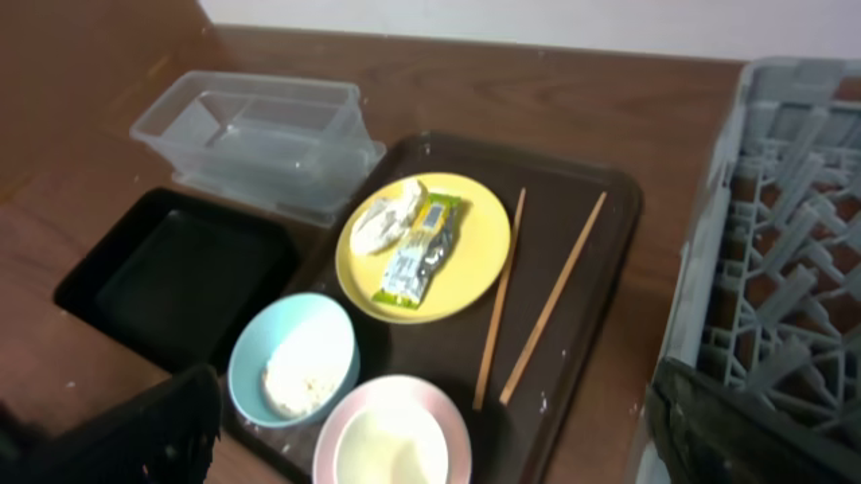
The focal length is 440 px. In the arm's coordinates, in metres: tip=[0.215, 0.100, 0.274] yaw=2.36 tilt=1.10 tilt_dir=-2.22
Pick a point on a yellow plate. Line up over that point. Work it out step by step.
Yellow plate: at (464, 277)
Going straight down, the gripper lands: below the picture
Gap right in the picture ≈ -0.032 m
Gap up in the picture ≈ 0.202 m
Picture right, in the arm's axes = (cos(yaw), sin(yaw)) = (cos(2.36), sin(2.36)) = (-0.710, 0.704)
Picture up, in the arm's axes = (-sin(yaw), cos(yaw)) = (-0.704, -0.710)
Move = gap right × picture right + gap up × picture up = -0.032 × (-0.710, 0.704) + 0.202 × (-0.704, -0.710) = (-0.119, -0.166) m
Goal = tip + move = (0.215, 0.100) + (-0.119, -0.166) = (0.096, -0.066) m
Length of the move = √((-0.119)² + (-0.166)²) = 0.204 m
Already lined up (within 0.02 m)? 0.204 ≥ 0.02, so no
